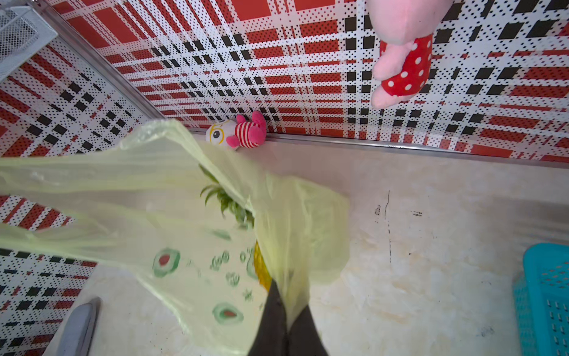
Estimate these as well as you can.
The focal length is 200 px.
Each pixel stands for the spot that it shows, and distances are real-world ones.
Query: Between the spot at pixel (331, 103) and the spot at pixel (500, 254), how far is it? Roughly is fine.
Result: 17 in
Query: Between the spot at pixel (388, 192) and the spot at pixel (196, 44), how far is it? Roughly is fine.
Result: 21 in
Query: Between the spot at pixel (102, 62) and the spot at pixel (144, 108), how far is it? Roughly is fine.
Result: 6 in
